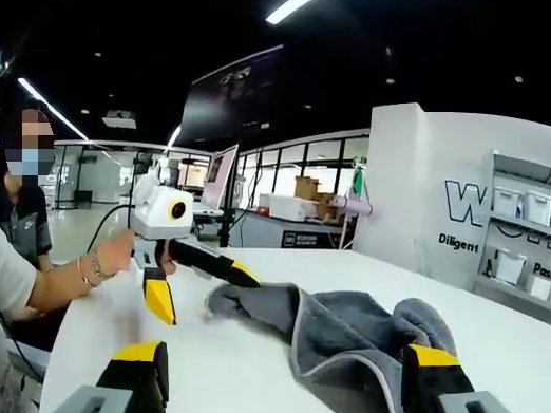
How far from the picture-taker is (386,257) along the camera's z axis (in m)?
2.29

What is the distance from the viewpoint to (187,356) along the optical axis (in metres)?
0.20

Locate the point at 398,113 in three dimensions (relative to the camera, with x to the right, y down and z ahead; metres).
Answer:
(1.557, -1.268, 2.374)

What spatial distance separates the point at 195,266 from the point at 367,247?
256.2 cm

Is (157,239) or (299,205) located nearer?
(157,239)

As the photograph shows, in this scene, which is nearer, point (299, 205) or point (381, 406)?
point (381, 406)

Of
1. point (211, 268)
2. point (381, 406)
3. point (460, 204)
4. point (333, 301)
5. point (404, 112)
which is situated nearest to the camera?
point (381, 406)

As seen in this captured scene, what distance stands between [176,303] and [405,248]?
244.5 cm

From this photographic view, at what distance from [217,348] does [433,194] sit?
251.0cm

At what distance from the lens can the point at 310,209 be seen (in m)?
2.52

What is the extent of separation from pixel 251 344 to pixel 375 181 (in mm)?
2707

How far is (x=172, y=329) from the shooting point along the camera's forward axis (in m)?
0.25

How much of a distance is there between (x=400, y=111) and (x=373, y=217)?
1.46 metres

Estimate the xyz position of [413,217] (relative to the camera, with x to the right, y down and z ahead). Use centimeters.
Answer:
(153.1, 7.3, 212.3)

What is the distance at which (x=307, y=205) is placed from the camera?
8.137ft

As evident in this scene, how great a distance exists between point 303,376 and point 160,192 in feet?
0.90

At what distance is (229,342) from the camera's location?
0.25 m

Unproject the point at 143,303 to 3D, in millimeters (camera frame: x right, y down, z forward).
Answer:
(-224, 153, 294)

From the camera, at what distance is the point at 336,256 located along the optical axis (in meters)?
0.93

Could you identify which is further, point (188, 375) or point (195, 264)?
point (195, 264)

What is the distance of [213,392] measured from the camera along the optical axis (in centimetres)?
15.6

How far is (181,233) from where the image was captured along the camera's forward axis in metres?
0.27

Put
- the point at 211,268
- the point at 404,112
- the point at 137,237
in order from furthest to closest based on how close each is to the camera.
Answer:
the point at 404,112 → the point at 211,268 → the point at 137,237
